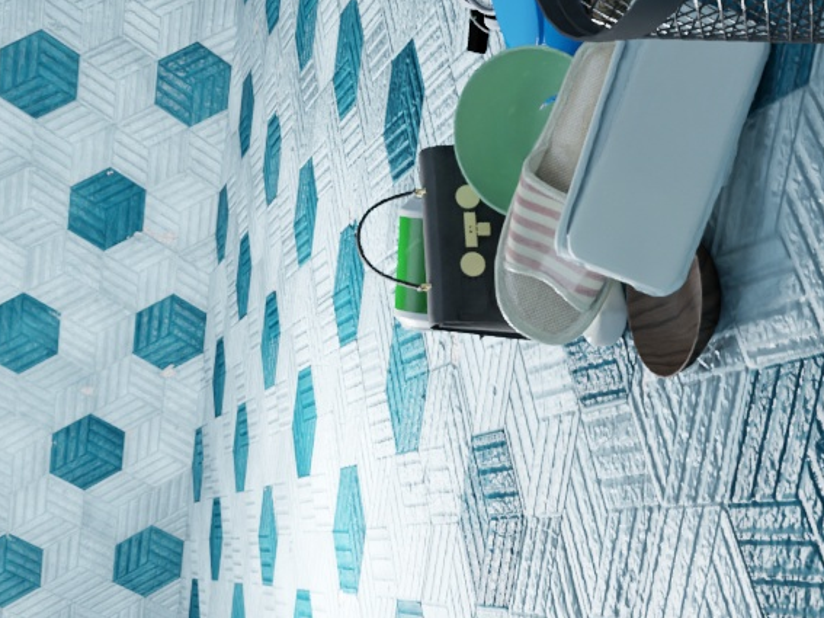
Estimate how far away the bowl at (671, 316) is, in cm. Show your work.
Edge pixels: (633, 343), (721, 290)
Actual size across the view ≈ 7.7 cm
Size in pixels = √((721 - 633)² + (343 - 290)²) = 103 px
Focal length ≈ 1330 px
Depth = focal length × actual size / size in pixels = 1330 × 7.7 / 103 = 99.4 cm
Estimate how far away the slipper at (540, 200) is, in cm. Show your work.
Edge pixels: (590, 44), (599, 346)
Actual size across the view ≈ 24.3 cm
Size in pixels = √((599 - 590)² + (346 - 44)²) = 302 px
Depth = focal length × actual size / size in pixels = 1330 × 24.3 / 302 = 107.0 cm
